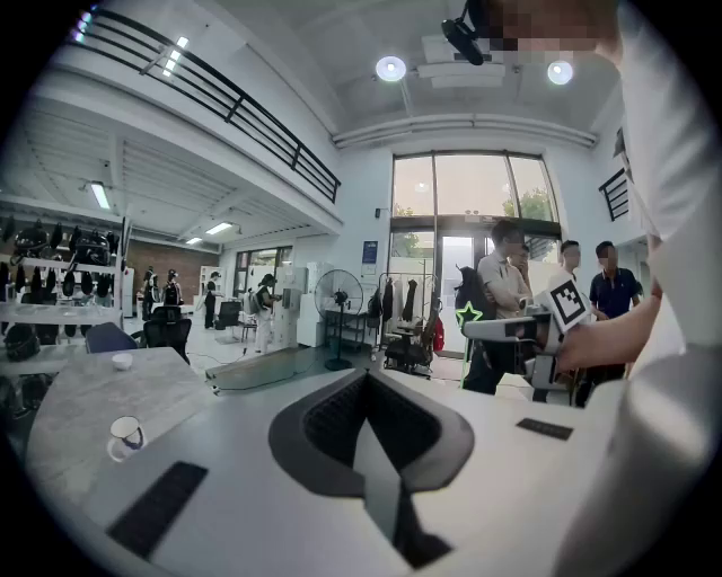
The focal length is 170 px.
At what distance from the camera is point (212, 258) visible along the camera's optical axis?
459.2cm

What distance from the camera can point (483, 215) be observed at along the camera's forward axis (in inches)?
108.20

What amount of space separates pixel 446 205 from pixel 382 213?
1.300m

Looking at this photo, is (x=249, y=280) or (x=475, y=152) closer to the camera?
(x=475, y=152)

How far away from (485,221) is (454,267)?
111.0 cm

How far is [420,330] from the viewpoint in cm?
234.0

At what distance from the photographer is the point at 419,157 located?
3317 mm

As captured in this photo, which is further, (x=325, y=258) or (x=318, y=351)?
(x=325, y=258)

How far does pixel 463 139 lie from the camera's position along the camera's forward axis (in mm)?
2649

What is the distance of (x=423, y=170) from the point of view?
326.1cm

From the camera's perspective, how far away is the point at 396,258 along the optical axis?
3.418 m

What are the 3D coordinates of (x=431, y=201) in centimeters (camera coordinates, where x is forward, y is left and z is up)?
(315.1, -140.0, 174.0)

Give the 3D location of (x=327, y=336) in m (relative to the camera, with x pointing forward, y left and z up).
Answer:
(3.273, 0.711, -1.020)

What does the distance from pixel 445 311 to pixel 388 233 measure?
1.893 meters

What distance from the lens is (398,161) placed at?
3504 millimetres

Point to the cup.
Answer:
[124, 436]

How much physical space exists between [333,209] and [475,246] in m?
2.912

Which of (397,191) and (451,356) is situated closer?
(451,356)
